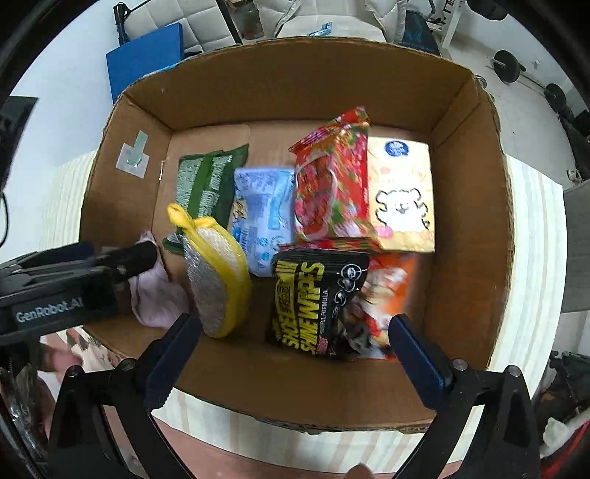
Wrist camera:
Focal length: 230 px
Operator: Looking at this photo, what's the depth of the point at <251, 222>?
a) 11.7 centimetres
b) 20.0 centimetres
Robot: b
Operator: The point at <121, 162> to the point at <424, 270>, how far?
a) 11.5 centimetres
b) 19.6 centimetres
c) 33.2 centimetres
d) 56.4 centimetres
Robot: c
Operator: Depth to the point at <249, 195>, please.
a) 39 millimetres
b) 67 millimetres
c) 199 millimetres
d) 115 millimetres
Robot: c
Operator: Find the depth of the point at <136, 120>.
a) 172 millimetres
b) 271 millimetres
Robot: a
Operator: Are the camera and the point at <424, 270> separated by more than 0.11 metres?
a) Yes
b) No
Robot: a
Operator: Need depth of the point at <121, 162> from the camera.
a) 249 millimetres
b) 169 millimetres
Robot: b
